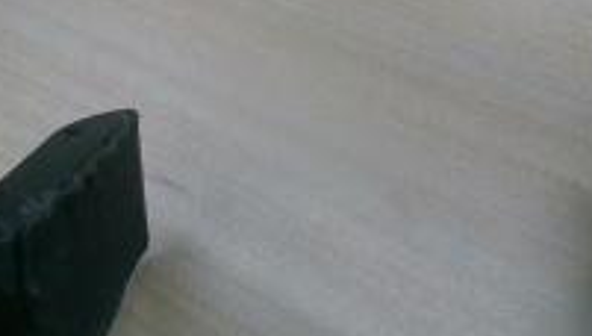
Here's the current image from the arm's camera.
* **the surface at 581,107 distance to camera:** 11.6 cm.
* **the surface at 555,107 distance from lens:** 11.6 cm.
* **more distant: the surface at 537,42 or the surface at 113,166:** The surface at 537,42.
